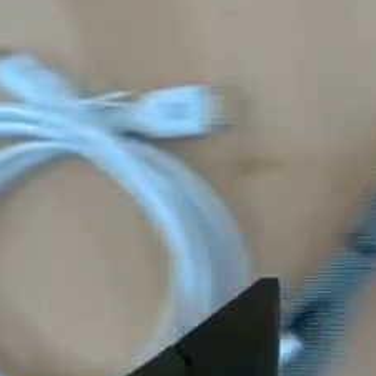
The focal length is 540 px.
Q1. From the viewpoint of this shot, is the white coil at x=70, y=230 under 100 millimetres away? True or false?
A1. false

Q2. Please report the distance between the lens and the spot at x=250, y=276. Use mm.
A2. 228 millimetres

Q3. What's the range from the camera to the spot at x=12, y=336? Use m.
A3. 0.264 metres

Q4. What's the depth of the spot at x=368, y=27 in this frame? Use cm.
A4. 20.6 centimetres

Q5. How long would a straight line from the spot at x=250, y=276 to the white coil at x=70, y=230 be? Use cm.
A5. 8.1 centimetres

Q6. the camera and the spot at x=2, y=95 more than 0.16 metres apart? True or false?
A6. true

